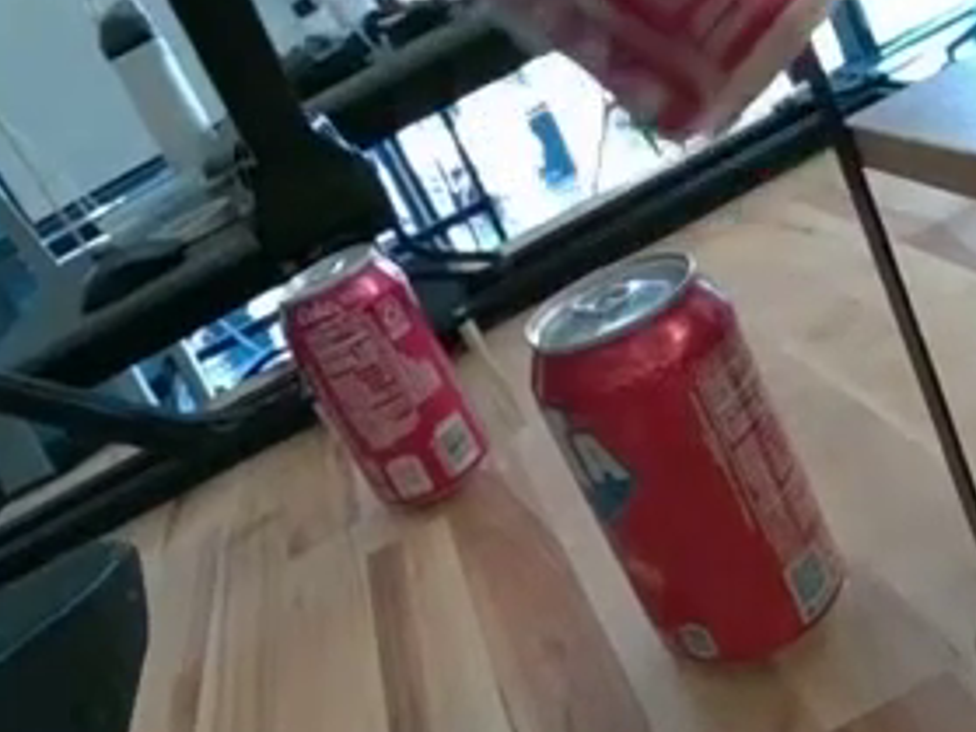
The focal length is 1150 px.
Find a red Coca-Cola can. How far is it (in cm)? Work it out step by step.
Position in the image: (358, 323)
Opposite edges: (323, 260), (440, 495)
Size in pixels = √((440 − 323)² + (495 − 260)²) = 263 px
Physical size ≈ 12.7 cm
Distance = focal length × physical size ÷ size in pixels = 1150 × 12.7 ÷ 263 = 55.5 cm
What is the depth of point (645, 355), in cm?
31.6
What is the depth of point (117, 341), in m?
1.127
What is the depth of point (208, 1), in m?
0.583
